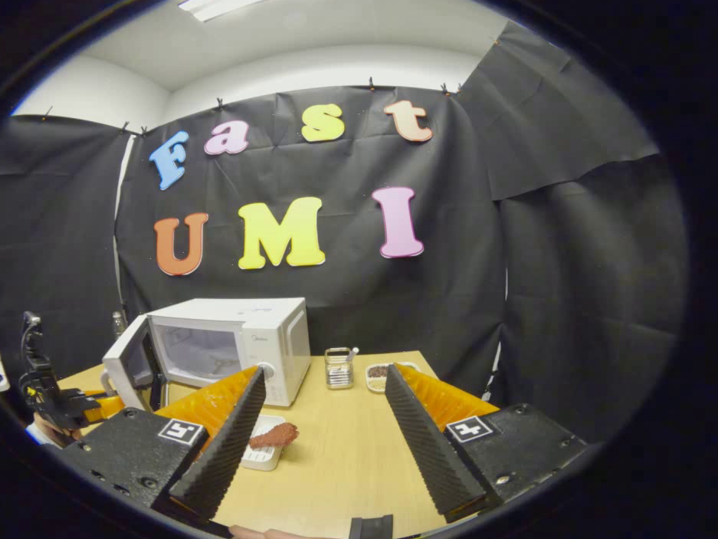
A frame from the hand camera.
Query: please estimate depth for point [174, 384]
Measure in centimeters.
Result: 49.5
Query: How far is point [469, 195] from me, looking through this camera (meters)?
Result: 0.874
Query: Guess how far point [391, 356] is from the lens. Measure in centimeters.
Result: 80.3
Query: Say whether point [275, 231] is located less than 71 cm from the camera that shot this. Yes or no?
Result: No
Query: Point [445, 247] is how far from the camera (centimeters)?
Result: 89.3
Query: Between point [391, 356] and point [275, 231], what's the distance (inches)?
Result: 26.9
